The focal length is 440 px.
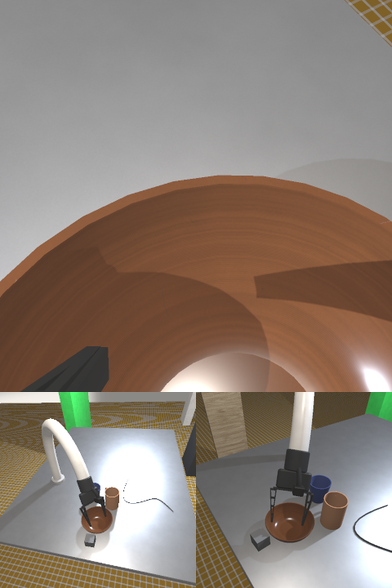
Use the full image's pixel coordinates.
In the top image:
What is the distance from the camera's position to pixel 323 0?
246 millimetres

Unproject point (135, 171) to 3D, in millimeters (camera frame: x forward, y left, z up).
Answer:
(195, 25, 11)

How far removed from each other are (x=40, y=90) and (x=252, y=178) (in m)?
0.12

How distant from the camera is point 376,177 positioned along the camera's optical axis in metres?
0.20

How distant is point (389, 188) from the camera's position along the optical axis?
0.640 ft

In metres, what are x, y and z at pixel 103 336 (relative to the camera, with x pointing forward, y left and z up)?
(0.150, 0.030, -0.046)

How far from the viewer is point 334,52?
23.0cm

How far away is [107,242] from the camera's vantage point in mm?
139

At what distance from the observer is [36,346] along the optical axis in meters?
0.14

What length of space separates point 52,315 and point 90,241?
0.083 ft

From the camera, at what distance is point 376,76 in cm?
22.4

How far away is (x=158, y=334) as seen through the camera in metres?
0.16

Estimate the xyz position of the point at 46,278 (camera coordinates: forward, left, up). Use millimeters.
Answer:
(130, 41, -23)

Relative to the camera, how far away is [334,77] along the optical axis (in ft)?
0.73
